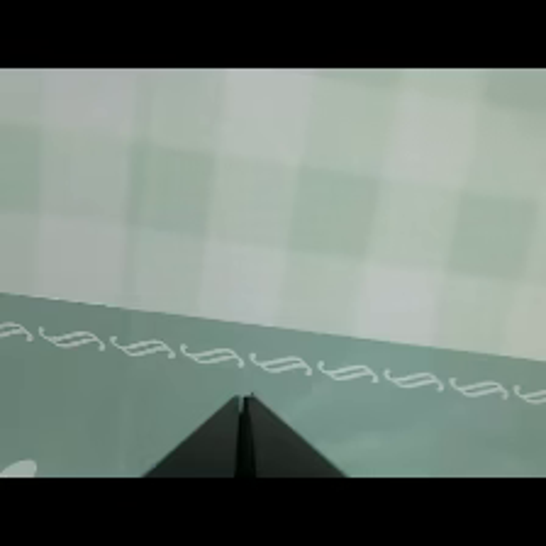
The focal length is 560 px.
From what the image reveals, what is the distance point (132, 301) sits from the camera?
0.968ft

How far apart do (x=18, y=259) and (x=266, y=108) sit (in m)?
0.148

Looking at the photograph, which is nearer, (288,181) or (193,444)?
(193,444)

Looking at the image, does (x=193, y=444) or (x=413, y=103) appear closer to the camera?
(x=193, y=444)

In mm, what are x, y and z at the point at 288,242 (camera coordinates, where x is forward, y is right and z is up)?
(292, 27, 32)

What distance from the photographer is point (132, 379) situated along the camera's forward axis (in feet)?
0.998

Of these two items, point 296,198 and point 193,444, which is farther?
point 296,198

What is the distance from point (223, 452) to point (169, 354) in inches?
6.35

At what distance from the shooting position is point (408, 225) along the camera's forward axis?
29.1cm

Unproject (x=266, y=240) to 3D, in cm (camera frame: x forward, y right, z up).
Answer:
(29.1, 1.6, 3.3)

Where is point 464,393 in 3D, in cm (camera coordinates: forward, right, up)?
(31.2, 12.7, -5.0)

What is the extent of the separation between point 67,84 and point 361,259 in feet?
0.566

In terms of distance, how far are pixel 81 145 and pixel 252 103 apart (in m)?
0.087

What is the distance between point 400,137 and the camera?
0.929 feet

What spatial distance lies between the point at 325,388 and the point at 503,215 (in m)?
0.130

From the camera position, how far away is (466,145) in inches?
11.17

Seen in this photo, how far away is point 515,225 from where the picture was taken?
0.292m

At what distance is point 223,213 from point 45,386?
0.439ft

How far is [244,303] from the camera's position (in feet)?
0.977

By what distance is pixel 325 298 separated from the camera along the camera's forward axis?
11.76 inches

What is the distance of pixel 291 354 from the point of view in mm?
306
